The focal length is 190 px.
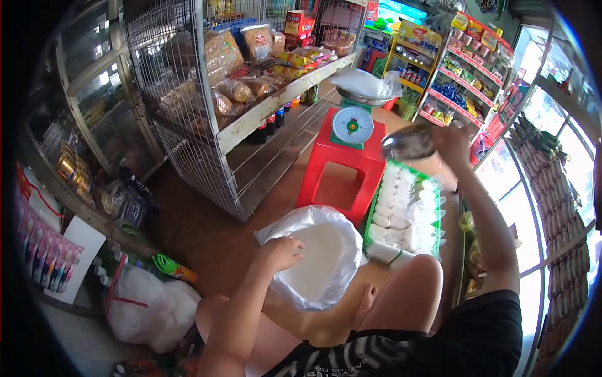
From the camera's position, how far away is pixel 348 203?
1283mm

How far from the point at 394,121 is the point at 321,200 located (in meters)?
1.241

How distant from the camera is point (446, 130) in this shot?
1.209ft

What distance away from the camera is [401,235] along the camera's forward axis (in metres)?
0.839

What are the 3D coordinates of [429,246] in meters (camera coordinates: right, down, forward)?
(0.593, 0.304, 0.822)

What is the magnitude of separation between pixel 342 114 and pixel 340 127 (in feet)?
0.150

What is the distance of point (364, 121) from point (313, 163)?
25.6 cm

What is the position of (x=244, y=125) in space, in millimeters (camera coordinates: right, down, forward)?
(-196, -175, 507)

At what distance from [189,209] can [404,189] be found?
1236mm

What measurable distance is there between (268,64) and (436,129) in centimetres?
90.1

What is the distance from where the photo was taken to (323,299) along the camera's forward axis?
1.924ft

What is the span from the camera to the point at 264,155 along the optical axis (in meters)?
1.120

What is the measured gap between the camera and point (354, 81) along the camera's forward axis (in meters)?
0.491

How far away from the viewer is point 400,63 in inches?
70.35

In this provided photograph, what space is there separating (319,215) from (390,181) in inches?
21.23

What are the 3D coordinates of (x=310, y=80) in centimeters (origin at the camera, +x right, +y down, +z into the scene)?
(-1.3, -45.9, 74.6)

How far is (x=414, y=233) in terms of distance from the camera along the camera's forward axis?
0.847 m

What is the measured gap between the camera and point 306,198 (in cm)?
89.5
